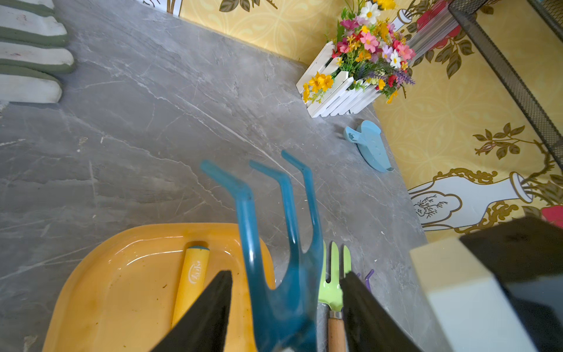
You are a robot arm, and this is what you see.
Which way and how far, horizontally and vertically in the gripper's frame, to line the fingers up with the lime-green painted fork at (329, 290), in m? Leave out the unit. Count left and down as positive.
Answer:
-0.073, 0.208
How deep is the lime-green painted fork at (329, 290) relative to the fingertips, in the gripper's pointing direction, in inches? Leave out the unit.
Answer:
5.2
